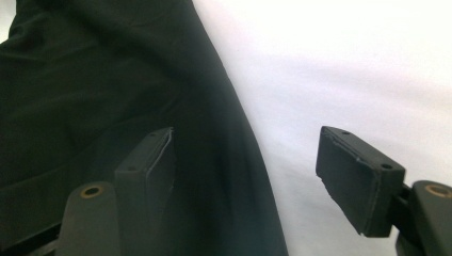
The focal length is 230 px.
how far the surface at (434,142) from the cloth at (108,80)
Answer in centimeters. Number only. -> 21.7
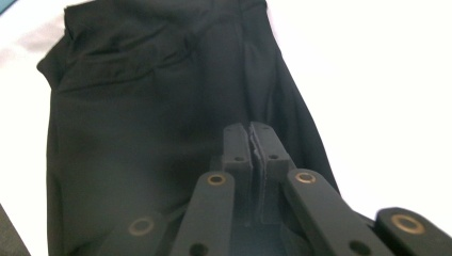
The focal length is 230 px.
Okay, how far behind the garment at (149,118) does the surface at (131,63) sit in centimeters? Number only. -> 2.8
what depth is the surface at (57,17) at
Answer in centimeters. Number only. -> 28.9
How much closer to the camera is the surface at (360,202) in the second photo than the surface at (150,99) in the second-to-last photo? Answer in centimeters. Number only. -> 4.0
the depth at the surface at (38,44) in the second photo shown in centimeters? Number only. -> 27.5
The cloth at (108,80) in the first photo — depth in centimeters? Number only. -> 17.8
